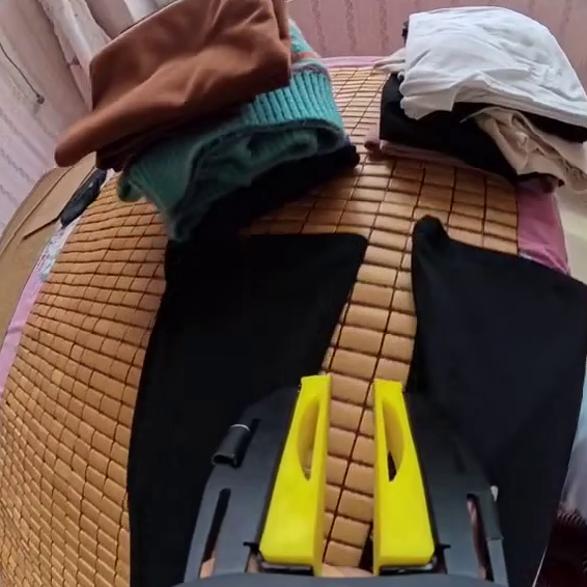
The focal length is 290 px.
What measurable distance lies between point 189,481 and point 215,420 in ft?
0.287

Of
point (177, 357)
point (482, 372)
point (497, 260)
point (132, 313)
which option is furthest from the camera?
point (132, 313)

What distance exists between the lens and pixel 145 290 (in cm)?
50.6

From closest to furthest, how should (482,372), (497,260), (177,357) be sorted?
1. (482,372)
2. (497,260)
3. (177,357)

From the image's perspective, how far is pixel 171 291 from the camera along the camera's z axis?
459 millimetres

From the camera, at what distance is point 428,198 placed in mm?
418

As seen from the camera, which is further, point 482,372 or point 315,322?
point 315,322

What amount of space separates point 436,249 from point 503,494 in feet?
1.011

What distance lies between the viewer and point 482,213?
38.0 cm

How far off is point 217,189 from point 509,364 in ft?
1.474

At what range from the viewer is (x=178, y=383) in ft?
1.234

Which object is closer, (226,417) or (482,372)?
(482,372)

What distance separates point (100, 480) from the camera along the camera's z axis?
0.360m

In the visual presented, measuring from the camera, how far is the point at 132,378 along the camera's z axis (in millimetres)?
423

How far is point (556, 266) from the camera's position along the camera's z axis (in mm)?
312

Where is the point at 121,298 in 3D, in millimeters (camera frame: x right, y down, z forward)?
(-328, -9, 523)

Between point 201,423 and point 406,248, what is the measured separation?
0.352 meters

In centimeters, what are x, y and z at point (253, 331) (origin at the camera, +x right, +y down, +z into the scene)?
(-5.1, 4.6, 37.3)

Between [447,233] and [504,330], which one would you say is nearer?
[504,330]

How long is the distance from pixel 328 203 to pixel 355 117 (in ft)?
0.964

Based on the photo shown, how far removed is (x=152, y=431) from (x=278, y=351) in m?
0.214

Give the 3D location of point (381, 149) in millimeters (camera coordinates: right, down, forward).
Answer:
(135, -252, 468)

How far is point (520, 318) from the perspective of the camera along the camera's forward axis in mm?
281
